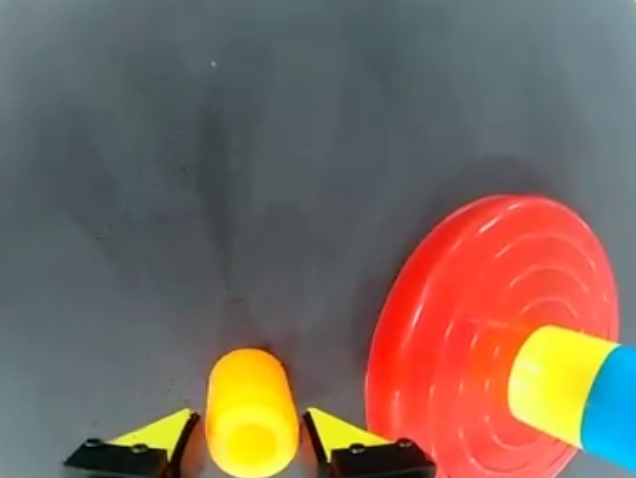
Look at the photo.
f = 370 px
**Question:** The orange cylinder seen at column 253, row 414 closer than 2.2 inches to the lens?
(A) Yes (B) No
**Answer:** B

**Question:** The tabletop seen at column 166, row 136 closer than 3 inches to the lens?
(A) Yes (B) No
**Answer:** B

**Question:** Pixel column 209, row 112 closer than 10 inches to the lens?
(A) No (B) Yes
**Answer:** B

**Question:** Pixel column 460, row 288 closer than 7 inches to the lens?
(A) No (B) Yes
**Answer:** B

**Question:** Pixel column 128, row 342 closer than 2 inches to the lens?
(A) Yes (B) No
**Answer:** B

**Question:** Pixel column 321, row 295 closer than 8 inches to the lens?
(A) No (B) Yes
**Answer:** B

